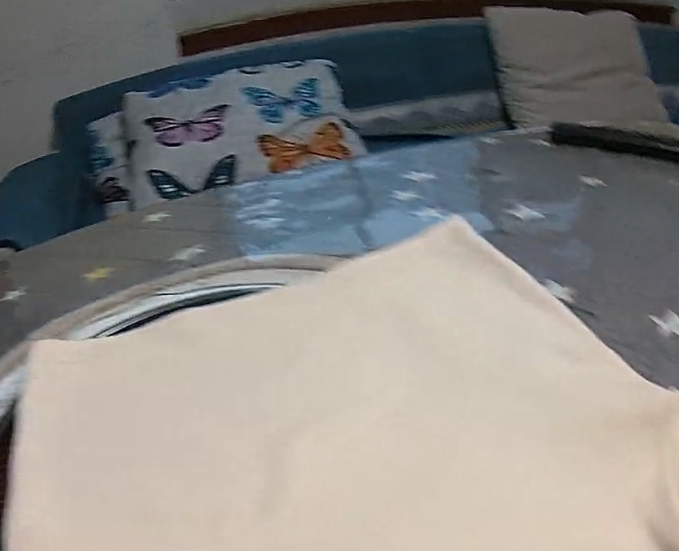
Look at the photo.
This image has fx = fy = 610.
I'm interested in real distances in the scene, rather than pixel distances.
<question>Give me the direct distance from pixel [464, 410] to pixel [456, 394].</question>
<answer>1.1 centimetres</answer>
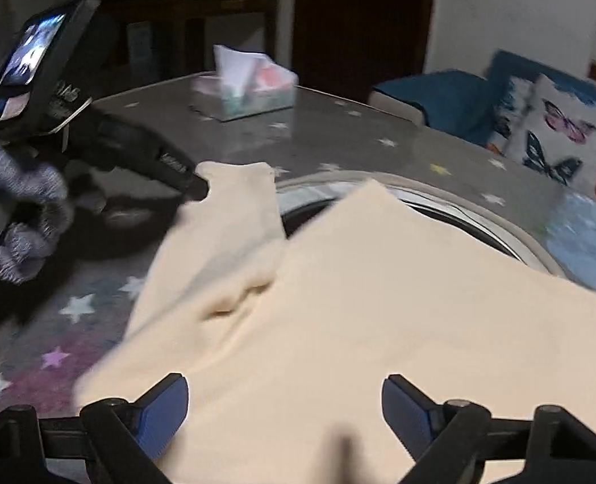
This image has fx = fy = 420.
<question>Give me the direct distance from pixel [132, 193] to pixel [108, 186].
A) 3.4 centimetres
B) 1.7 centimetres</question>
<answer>A</answer>
